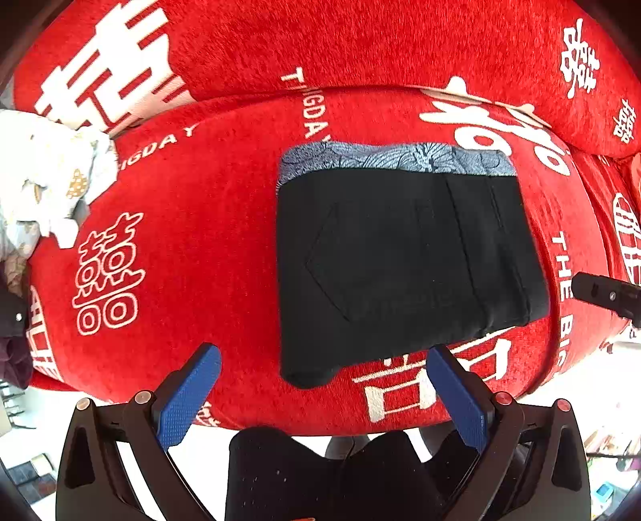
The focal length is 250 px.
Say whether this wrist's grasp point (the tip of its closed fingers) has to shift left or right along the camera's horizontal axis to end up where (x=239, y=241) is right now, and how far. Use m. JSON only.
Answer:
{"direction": "left", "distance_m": 0.097}

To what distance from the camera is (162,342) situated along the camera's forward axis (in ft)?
0.867

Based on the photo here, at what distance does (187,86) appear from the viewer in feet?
0.908

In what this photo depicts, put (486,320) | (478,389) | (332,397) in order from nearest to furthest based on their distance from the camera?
(478,389) → (486,320) → (332,397)

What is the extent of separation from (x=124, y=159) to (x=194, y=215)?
0.232 m

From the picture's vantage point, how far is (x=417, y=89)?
0.323m

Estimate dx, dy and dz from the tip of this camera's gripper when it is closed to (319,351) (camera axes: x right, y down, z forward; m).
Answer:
(0.000, 0.025, 0.051)

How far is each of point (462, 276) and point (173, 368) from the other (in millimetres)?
344

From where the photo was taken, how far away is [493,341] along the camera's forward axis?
0.783 feet

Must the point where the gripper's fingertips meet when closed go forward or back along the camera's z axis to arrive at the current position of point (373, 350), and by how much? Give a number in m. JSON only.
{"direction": "forward", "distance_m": 0.050}

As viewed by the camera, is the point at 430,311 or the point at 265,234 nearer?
the point at 430,311

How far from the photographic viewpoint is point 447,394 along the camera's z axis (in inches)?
3.41

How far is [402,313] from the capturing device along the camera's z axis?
185 mm

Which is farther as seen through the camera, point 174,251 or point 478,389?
point 174,251

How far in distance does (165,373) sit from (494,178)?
457mm

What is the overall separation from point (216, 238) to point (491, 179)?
327mm

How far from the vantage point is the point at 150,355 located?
260 mm

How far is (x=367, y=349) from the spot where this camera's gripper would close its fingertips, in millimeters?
66

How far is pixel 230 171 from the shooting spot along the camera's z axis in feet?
1.012

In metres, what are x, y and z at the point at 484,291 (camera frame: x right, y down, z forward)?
(0.145, 0.017, 0.185)

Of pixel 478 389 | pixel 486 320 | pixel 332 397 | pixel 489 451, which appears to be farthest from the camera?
pixel 332 397

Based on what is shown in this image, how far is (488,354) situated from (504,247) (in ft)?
0.444

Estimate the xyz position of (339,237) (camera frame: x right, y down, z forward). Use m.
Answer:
(0.015, -0.027, 0.193)

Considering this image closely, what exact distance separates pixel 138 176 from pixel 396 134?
0.411 metres

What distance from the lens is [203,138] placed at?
31.8 centimetres

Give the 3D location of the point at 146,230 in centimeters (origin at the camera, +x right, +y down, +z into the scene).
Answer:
(-25.0, -6.0, 28.8)

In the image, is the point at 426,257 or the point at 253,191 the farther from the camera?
the point at 253,191
